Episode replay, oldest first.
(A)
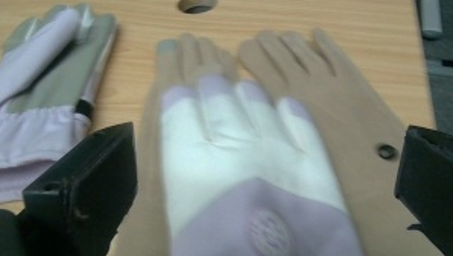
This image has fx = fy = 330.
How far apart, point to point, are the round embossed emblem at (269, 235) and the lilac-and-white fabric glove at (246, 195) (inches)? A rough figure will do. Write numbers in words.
One inch
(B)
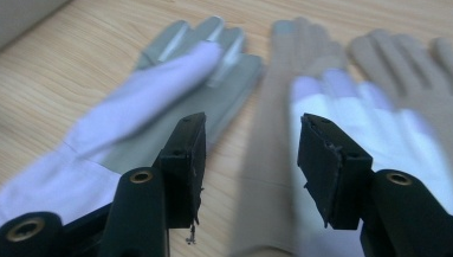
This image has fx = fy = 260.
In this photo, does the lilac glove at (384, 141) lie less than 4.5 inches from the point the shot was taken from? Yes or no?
No
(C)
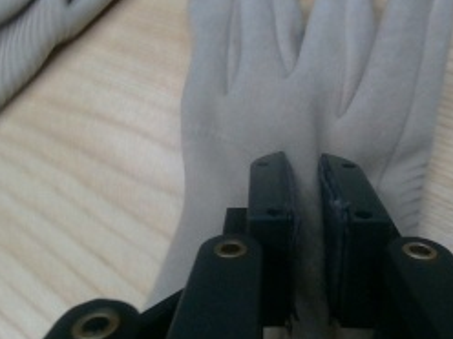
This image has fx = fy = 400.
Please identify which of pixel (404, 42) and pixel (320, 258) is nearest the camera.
Pixel (320, 258)
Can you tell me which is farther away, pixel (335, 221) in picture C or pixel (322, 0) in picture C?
Pixel (322, 0) in picture C
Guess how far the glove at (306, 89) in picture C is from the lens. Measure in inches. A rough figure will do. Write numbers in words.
Five inches
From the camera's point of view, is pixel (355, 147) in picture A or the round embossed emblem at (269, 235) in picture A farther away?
Pixel (355, 147) in picture A
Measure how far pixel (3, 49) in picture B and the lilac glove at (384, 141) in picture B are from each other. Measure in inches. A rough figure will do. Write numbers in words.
Fifteen inches
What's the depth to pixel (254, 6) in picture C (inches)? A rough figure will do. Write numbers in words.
Six inches
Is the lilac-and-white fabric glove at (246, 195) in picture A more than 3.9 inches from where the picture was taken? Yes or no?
Yes
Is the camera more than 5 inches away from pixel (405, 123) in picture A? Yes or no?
Yes
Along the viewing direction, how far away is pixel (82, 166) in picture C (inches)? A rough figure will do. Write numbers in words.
Five inches
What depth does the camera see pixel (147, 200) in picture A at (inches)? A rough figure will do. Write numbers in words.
Nine inches
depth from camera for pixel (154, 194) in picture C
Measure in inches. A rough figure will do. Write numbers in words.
Five inches
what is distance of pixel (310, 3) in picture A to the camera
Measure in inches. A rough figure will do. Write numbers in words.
Fifteen inches
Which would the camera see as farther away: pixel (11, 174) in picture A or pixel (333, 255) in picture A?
Pixel (11, 174) in picture A
